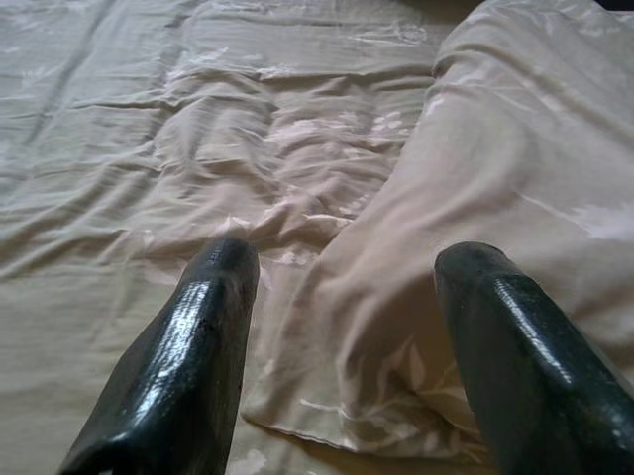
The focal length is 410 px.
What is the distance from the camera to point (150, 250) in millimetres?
376

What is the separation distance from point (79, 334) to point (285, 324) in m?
0.171

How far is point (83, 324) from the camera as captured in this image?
1.082ft

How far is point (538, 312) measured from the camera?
0.220ft

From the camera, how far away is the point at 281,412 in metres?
0.287

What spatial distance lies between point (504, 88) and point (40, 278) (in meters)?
0.483

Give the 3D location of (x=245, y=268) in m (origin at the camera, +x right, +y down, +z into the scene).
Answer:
(-0.017, 0.007, 0.088)

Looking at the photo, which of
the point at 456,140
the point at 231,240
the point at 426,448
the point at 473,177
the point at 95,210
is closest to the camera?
the point at 231,240

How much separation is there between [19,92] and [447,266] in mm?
639

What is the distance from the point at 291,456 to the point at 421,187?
22.4cm

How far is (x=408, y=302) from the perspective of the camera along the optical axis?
0.841ft

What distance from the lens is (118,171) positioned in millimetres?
442

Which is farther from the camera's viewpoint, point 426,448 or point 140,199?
point 140,199

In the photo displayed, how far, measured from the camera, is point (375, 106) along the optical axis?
55.8cm

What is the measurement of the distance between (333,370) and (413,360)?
5.9 centimetres

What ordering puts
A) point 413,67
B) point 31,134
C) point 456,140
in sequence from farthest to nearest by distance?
point 413,67
point 31,134
point 456,140

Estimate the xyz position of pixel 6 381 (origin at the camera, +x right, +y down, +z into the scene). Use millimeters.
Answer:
(-237, 108, 298)

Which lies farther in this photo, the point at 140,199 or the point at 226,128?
the point at 226,128

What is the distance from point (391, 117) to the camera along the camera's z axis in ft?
1.781

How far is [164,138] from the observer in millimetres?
483

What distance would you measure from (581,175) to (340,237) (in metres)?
0.198

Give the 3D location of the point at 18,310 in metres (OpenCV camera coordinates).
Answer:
(-0.256, 0.061, 0.333)

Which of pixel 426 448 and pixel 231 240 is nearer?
pixel 231 240
